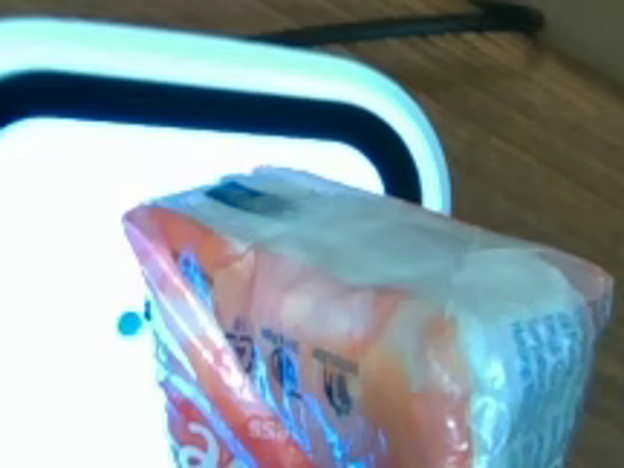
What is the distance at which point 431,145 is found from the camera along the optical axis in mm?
160

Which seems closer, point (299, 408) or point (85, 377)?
point (299, 408)

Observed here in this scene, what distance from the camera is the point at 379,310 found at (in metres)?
0.08

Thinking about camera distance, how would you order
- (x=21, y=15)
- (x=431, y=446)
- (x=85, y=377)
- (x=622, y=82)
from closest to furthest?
(x=431, y=446), (x=85, y=377), (x=21, y=15), (x=622, y=82)

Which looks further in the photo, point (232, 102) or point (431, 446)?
point (232, 102)

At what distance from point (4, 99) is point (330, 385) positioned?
0.07 m

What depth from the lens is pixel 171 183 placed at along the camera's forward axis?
146 millimetres

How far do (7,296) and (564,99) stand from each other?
0.20 metres

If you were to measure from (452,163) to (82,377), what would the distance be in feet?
0.49

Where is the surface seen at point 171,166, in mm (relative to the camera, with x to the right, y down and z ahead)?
(-20, -10, 146)

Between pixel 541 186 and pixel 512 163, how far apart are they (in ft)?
0.04

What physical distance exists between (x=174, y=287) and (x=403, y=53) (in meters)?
0.18

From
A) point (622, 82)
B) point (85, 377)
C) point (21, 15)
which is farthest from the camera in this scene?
point (622, 82)

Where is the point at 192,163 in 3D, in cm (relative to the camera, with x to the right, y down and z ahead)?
(-1.8, -1.1, 14.7)

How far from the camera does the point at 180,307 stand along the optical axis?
100 mm

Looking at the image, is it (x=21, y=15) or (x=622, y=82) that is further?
(x=622, y=82)

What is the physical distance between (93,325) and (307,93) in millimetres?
49

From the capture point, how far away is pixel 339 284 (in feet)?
0.28

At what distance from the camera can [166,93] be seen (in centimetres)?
14.5

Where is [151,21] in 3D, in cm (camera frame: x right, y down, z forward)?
(-3.9, -5.3, 24.2)

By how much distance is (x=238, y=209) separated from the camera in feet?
0.34

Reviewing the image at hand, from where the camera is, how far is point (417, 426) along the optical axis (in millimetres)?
79

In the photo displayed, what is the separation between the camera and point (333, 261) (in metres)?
0.09
